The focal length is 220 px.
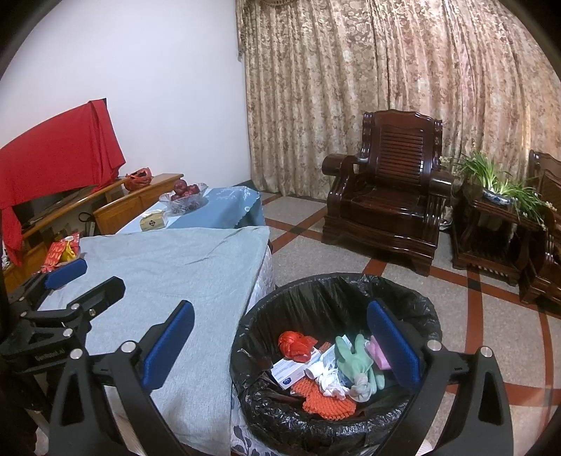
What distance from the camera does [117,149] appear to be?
1.162m

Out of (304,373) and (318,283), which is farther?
(318,283)

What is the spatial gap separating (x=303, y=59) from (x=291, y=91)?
41.0cm

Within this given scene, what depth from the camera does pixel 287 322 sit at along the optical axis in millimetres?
425

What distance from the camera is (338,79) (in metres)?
1.634

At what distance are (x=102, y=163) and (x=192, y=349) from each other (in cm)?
149.9

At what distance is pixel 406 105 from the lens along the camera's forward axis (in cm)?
133.0

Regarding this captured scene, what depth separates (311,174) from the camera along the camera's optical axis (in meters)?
2.326

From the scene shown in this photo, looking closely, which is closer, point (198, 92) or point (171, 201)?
point (171, 201)

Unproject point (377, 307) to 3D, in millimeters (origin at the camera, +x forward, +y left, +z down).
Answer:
(103, -51, 36)

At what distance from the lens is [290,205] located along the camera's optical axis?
2299mm

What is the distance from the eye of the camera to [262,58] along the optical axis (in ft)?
6.337

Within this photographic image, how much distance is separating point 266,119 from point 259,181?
834 mm

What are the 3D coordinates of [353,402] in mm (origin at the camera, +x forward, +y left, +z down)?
(278, -125, 281)

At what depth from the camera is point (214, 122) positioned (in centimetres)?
213.7

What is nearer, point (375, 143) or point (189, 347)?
point (189, 347)

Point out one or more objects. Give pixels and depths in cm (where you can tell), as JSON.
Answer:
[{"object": "red cloth", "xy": [60, 140]}, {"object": "dark wooden armchair", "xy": [389, 196], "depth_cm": 136.6}, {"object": "trash bin", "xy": [337, 298], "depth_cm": 43.8}, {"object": "pale green glove", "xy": [354, 365], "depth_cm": 31.8}, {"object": "small box", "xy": [153, 219], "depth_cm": 80.9}, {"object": "potted plant", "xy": [498, 186]}]

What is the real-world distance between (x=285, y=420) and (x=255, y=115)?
9.400 feet
